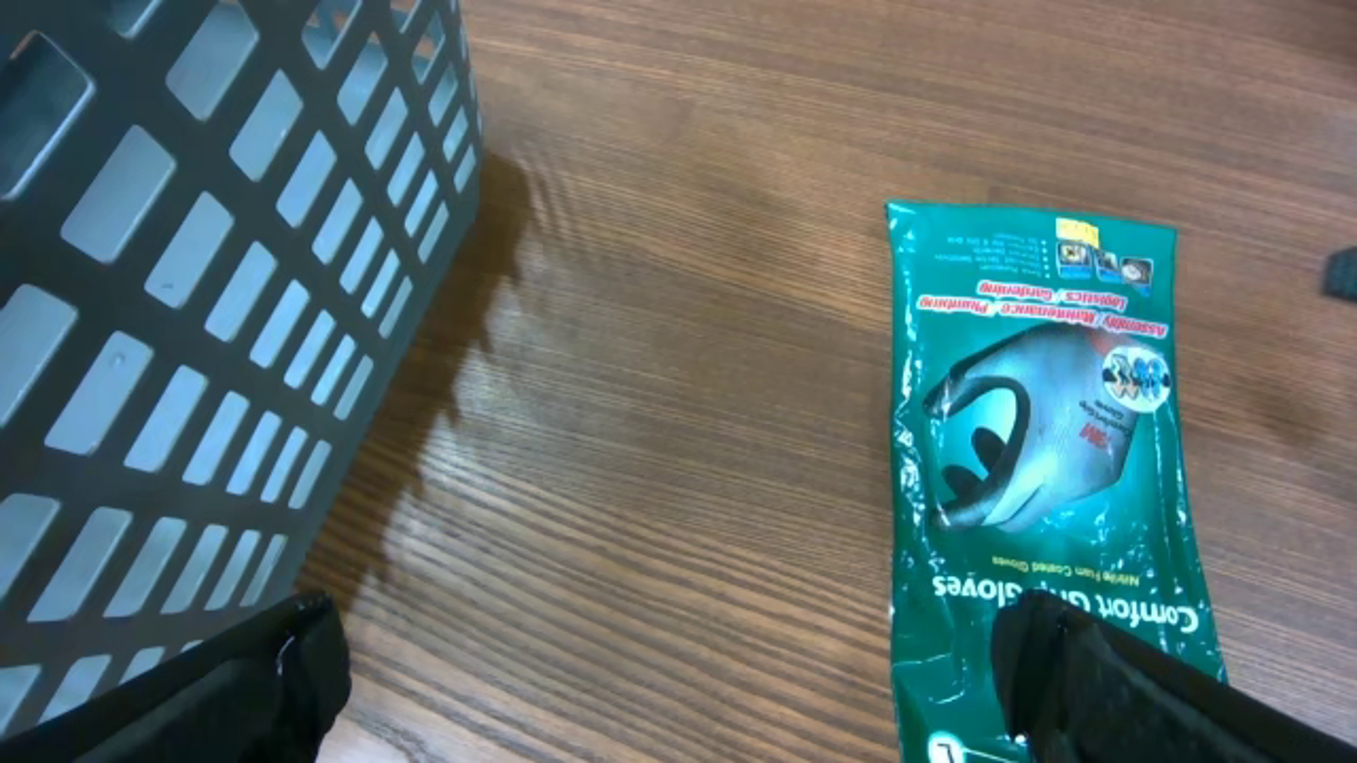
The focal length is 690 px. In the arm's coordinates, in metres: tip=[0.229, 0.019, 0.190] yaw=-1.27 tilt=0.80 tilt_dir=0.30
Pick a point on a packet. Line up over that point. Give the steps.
Packet: pixel (1033, 382)
Spot straight below the gripper: (671, 630)
Error right in the image ~ 0.161 m
Error up in the image ~ 0.106 m
Image right, in the arm's axes = (cos(yaw), sin(yaw)) = (cos(-1.27), sin(-1.27)) = (0.296, -0.955)
Image up, in the arm's axes = (-sin(yaw), cos(yaw)) = (0.955, 0.296)
Move = error right * image right + error up * image up = 0.161 * (0.296, -0.955) + 0.106 * (0.955, 0.296) = (0.149, -0.122) m
New position = tip + move = (0.229, 0.019) + (0.149, -0.122) = (0.378, -0.103) m
Length of the move = sqrt(0.149**2 + (-0.122)**2) = 0.193 m
Already lined up (within 0.02 m)? 0.193 >= 0.02, so no
